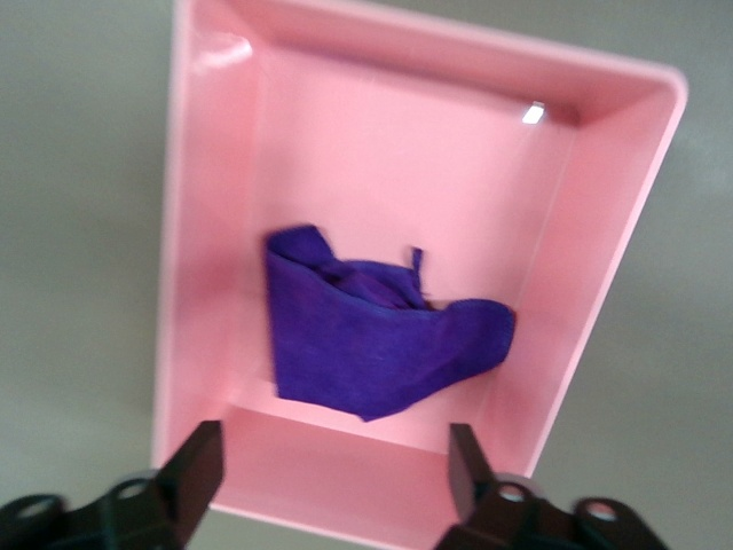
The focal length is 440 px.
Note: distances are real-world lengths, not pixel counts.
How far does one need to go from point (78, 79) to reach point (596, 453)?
508 mm

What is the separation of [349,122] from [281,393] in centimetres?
21.6

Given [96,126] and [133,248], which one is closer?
[96,126]

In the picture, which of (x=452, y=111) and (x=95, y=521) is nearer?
(x=95, y=521)

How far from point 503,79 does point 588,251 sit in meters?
0.114

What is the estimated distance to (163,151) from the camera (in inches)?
13.02

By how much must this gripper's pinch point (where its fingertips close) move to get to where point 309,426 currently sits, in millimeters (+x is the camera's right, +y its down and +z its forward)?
(-42, 73, 229)

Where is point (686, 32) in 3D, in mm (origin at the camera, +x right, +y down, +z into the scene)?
(200, -154, 277)

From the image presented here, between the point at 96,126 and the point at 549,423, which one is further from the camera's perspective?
the point at 96,126

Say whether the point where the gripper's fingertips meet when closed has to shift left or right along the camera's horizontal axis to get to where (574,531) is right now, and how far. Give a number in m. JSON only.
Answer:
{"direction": "right", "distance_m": 0.057}

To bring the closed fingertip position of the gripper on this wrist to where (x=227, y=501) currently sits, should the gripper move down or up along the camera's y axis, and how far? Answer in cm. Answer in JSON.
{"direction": "down", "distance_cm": 9.8}

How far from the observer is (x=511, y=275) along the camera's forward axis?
337mm

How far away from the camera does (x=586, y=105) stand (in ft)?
0.864

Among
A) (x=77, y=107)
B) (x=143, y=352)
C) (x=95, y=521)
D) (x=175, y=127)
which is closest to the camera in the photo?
(x=95, y=521)

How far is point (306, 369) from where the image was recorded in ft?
1.124

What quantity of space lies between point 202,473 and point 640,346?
0.339m

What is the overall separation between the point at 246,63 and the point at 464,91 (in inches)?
5.60

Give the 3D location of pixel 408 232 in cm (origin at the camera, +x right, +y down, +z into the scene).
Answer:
(2.9, -3.4, 33.3)

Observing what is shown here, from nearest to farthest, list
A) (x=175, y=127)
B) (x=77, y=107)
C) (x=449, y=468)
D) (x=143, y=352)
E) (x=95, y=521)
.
(x=95, y=521) → (x=449, y=468) → (x=175, y=127) → (x=77, y=107) → (x=143, y=352)

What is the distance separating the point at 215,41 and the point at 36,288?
0.936ft

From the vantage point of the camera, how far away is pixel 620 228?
22.8 centimetres

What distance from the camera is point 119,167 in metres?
0.338

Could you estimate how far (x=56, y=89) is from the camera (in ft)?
1.061

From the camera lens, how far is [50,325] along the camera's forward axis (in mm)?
390

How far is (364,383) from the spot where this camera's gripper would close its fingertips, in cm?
17.2

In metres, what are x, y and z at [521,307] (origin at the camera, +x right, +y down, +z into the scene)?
(0.117, 0.024, 0.341)

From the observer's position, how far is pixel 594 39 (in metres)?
0.283
